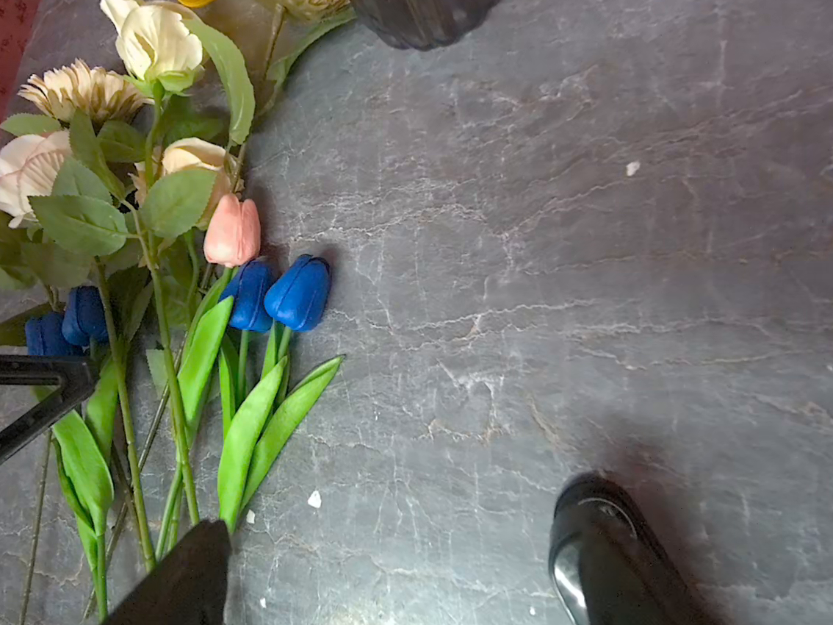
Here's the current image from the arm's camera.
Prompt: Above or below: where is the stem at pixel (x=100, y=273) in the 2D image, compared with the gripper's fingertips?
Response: The stem at pixel (x=100, y=273) appears above the gripper's fingertips in the 2D image.

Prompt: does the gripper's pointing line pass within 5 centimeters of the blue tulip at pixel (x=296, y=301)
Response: No.

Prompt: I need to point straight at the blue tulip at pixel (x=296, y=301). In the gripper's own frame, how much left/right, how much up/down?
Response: It's 6.1 centimeters to the left and 5.7 centimeters down in the gripper's frame.

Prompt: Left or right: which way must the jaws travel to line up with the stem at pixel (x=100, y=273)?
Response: Left.

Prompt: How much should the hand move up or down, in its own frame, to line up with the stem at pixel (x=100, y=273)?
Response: In the gripper's frame, the vertical correction needed to align with the stem at pixel (x=100, y=273) is 8.0 centimeters down.

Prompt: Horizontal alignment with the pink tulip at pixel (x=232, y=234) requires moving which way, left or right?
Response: Pretty sure it's left.

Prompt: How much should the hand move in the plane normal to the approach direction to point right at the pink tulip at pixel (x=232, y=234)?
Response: In the end effector's frame, pointing the fingers straight at the pink tulip at pixel (x=232, y=234) calls for a shift of 11.0 centimeters to the left and 3.8 centimeters down.

